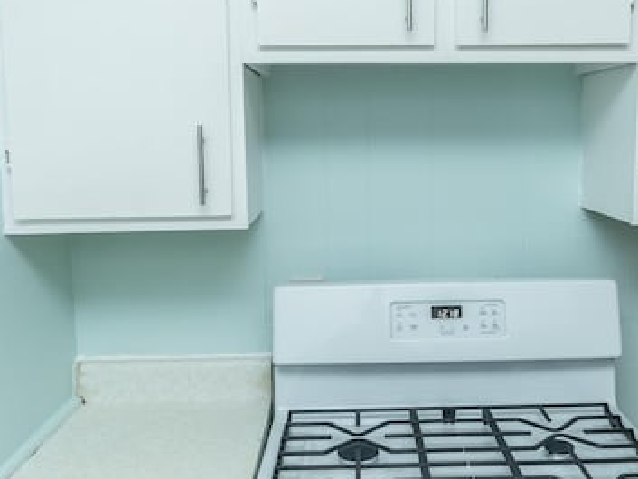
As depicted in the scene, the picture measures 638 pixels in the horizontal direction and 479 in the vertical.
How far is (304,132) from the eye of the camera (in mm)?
1565

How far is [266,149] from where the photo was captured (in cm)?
158

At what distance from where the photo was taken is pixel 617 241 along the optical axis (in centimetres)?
159

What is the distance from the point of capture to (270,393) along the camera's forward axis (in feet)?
5.39

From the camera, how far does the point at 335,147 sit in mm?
1570

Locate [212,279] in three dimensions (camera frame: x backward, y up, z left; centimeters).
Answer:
(-163, -9, 26)

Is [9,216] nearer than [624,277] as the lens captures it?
Yes

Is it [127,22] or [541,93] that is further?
[541,93]

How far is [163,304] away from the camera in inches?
64.7

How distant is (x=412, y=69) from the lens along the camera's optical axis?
1538 mm

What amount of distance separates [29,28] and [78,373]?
0.84 m

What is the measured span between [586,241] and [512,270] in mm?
199

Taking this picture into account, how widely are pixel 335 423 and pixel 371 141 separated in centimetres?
65

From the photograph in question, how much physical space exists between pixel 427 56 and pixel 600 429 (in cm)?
83

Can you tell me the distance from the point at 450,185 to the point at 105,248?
0.85m

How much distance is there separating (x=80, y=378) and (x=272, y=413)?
18.9 inches

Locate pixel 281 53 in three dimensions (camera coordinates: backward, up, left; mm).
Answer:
(-1230, 353, 71)

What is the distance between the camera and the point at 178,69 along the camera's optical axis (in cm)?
123

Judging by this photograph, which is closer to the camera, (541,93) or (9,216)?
(9,216)

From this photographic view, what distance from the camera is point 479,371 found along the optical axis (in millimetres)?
1470

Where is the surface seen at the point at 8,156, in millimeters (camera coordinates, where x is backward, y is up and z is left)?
(-1274, 159, 585)
